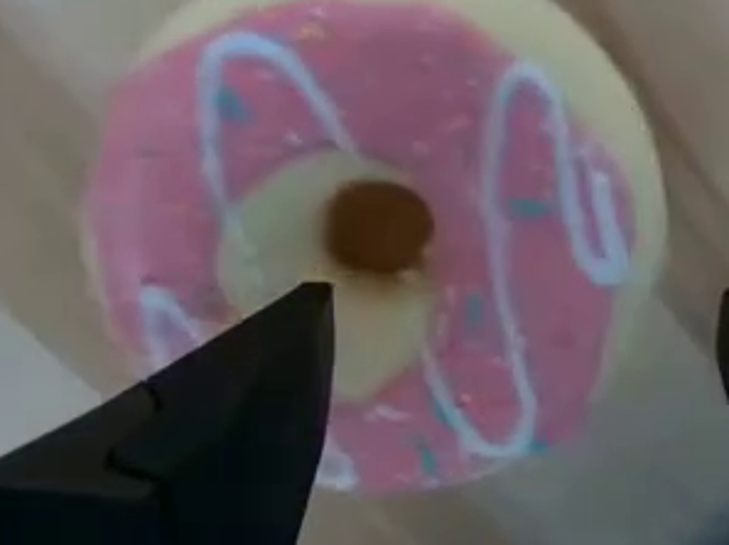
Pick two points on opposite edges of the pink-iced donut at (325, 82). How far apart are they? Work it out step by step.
True size ≈ 7.1 cm
Edges: (146, 57), (607, 351)
Size in the image = √((607 - 146)² + (351 - 57)²) = 547 px
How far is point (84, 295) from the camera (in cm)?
13.9
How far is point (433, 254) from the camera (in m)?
0.105
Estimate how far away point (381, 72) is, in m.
0.094
